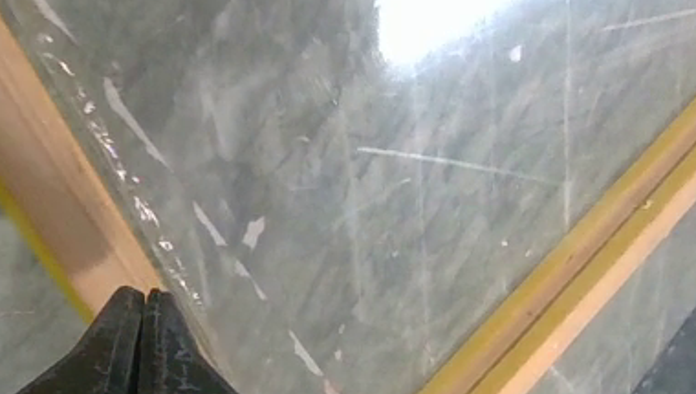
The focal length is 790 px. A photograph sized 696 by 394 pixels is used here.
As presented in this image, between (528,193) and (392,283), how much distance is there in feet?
0.227

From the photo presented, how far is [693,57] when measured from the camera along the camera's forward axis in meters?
0.358

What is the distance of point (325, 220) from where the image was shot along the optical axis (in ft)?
0.755

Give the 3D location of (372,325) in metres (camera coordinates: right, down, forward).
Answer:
(0.007, 0.041, 0.260)

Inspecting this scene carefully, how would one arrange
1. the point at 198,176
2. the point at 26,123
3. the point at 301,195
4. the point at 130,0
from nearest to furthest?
1. the point at 26,123
2. the point at 130,0
3. the point at 198,176
4. the point at 301,195

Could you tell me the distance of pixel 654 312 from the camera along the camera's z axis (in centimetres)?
41.1

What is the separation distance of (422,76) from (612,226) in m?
0.136

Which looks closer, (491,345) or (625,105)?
(491,345)

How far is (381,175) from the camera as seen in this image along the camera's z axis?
0.795 feet

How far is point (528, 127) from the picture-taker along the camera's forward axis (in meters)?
0.289

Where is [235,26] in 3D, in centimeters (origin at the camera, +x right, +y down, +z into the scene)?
(-2.7, -4.1, 18.8)

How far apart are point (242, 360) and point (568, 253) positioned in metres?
0.155

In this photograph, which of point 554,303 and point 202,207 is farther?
point 554,303

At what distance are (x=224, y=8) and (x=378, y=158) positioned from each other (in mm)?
73

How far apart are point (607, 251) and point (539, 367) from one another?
0.191 feet

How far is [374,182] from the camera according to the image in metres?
0.241

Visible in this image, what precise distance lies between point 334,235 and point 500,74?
0.261 feet

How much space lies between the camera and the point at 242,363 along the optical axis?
0.223m

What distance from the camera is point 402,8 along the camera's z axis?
22.7 cm

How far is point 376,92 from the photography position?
230 millimetres

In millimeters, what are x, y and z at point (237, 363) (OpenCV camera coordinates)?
(-32, 47, 222)

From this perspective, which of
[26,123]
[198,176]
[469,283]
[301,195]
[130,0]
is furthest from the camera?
[469,283]

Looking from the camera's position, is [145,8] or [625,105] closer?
[145,8]
